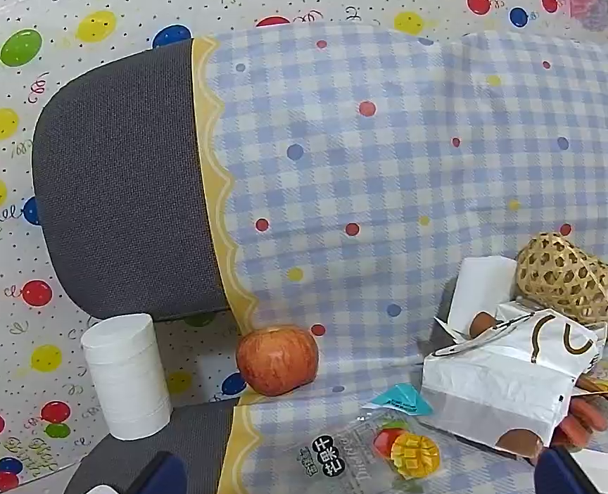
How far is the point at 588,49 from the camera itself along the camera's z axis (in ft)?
1.340

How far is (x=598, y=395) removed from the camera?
284mm

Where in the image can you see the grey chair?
(114,191)

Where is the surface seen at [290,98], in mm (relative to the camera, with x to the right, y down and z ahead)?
(-16, -141, 393)

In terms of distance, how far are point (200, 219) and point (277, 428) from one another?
0.672ft

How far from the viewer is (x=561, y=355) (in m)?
0.285

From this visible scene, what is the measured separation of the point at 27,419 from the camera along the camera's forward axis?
51.4 centimetres

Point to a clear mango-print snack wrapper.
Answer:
[381, 460]

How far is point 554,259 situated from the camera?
0.360 meters

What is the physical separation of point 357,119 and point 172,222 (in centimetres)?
19.5

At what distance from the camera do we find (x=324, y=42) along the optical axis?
1.292ft

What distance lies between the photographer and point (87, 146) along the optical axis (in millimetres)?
387

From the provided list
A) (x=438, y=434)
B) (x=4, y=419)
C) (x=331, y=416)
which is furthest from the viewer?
(x=4, y=419)

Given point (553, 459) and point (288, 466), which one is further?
point (288, 466)

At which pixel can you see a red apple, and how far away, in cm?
(278, 357), 39.9 cm

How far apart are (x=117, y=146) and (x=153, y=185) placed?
57 mm

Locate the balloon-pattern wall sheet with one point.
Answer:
(8, 3)

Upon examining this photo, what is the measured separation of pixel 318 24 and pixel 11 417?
64.8 centimetres

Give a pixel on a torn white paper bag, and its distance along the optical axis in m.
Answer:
(509, 382), 0.276 m

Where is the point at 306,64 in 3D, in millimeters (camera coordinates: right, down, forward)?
(-2, -177, 393)

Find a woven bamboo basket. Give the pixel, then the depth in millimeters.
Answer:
(575, 283), 356 millimeters

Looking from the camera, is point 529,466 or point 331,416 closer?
point 529,466

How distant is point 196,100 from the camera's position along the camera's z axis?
1.286ft
